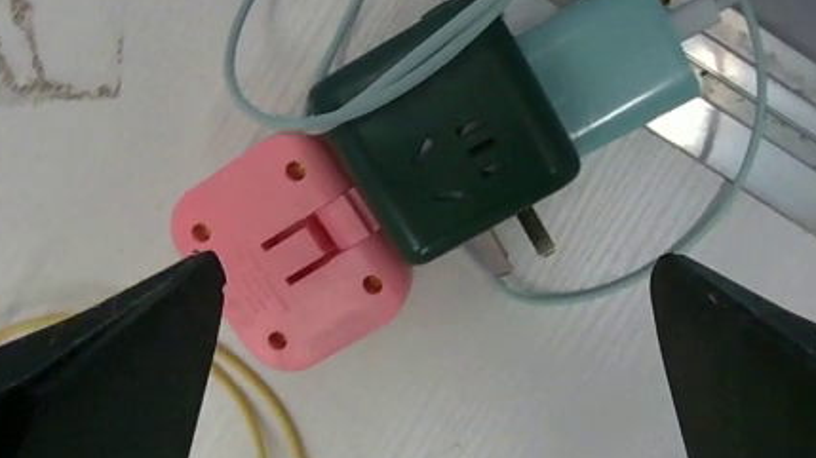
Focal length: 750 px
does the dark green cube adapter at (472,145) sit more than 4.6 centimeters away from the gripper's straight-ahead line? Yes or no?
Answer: no
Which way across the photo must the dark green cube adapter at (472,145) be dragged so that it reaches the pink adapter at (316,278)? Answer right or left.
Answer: left
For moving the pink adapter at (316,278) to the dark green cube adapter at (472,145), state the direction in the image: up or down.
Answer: up
